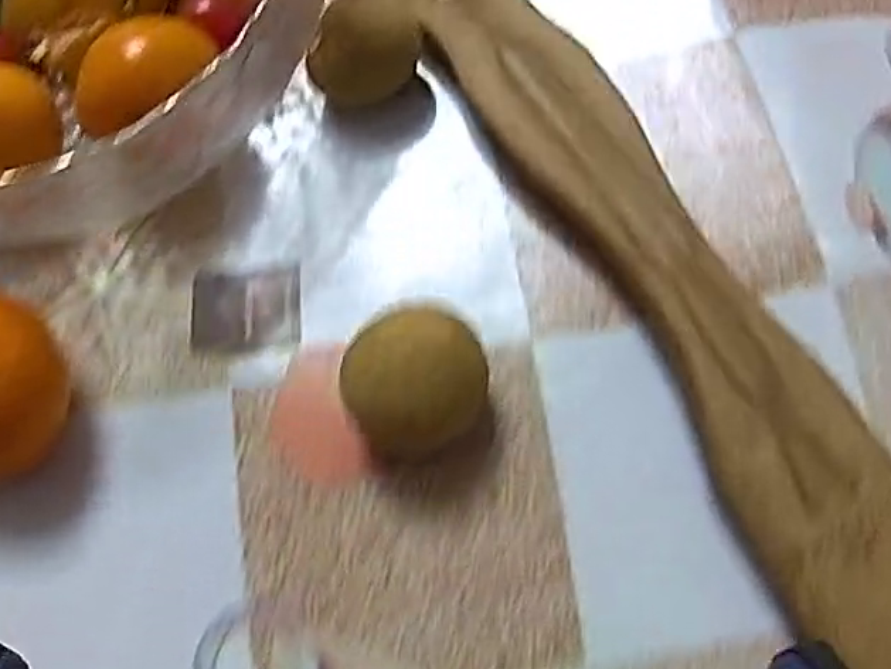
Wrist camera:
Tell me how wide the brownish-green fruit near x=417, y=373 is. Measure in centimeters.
2.6
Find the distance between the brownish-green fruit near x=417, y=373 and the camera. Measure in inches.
6.0
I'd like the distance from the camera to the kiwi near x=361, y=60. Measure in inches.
7.2
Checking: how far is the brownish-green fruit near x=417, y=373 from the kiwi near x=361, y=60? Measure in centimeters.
7.7
